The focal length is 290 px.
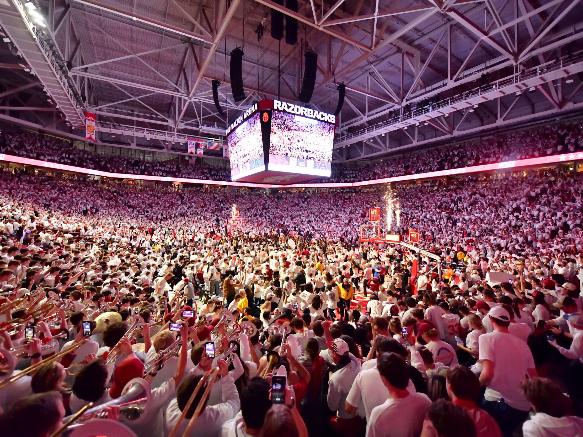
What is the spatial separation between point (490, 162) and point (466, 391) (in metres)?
21.1

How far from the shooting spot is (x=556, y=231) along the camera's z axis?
45.1 feet

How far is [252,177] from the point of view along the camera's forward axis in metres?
13.8

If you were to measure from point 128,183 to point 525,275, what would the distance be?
102 feet

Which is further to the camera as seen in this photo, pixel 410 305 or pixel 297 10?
pixel 297 10

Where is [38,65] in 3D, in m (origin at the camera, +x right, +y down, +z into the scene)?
(-8.59, -5.18, 9.39)

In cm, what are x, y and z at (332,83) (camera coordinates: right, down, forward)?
(252, -838, 1780)

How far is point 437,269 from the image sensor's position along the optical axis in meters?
10.0

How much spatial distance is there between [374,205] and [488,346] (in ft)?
81.4

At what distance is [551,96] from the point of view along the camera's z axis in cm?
1529

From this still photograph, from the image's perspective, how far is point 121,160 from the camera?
2717 cm

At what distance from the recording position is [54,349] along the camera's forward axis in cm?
301

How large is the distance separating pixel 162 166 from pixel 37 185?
422 inches

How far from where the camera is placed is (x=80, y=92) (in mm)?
14674

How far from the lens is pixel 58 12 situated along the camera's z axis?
10940mm

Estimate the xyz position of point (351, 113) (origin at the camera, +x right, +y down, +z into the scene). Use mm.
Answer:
(5010, -8774, 24101)

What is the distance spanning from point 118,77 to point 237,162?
410 inches

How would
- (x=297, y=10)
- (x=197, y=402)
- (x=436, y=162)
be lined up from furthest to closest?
(x=436, y=162) → (x=297, y=10) → (x=197, y=402)

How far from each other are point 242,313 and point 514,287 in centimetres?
643

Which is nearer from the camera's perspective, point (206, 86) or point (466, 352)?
point (466, 352)

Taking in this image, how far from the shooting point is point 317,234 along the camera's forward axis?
1009 inches

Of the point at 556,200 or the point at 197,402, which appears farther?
the point at 556,200

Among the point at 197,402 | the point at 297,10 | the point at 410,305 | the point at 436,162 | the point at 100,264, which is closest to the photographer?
the point at 197,402
